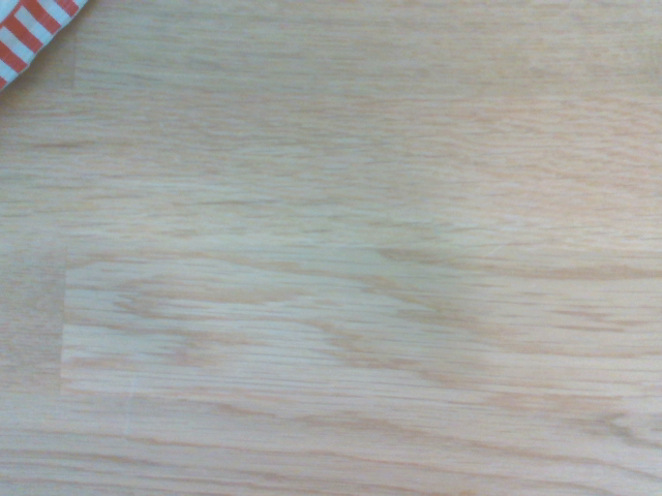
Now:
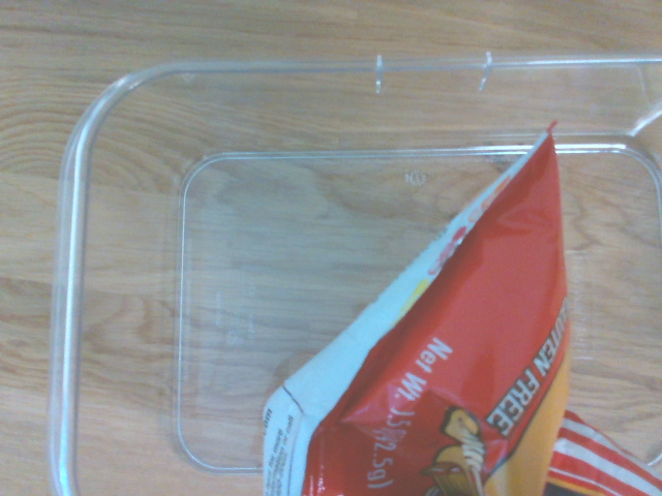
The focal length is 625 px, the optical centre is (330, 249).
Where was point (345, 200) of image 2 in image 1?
out of view
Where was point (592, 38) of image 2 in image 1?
out of view
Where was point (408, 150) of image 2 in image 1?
out of view
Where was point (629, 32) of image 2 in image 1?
out of view
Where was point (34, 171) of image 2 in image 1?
out of view
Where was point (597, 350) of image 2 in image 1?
out of view
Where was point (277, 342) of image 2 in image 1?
out of view
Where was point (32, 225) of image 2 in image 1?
out of view
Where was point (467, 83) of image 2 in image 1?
out of view
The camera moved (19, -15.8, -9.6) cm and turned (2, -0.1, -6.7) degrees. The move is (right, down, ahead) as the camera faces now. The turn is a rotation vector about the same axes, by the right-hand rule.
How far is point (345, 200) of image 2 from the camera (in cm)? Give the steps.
In image 1: out of view, so can't triangulate
Depth ≈ 31.9 cm
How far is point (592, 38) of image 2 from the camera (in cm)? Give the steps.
In image 1: out of view, so can't triangulate
Depth ≈ 32.5 cm
